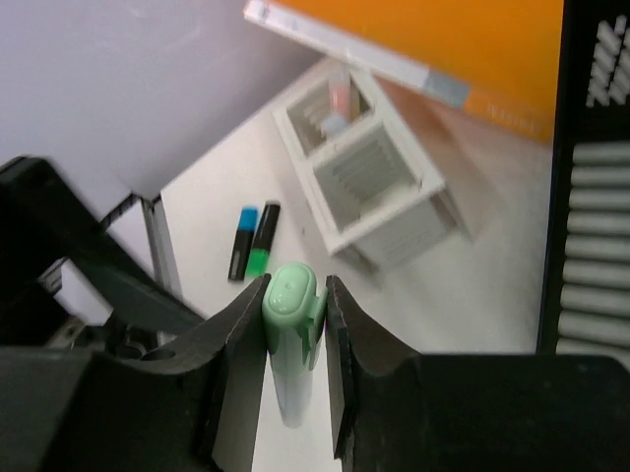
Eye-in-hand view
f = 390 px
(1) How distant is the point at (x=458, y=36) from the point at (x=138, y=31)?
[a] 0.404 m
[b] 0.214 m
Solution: [a] 0.404 m
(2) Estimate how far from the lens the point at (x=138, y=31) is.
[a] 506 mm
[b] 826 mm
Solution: [a] 506 mm
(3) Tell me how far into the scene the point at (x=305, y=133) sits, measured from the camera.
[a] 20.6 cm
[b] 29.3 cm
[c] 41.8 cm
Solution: [c] 41.8 cm
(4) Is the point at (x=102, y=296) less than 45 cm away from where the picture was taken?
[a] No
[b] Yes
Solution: [b] Yes
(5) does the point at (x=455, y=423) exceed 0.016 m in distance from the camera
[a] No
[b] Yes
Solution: [b] Yes
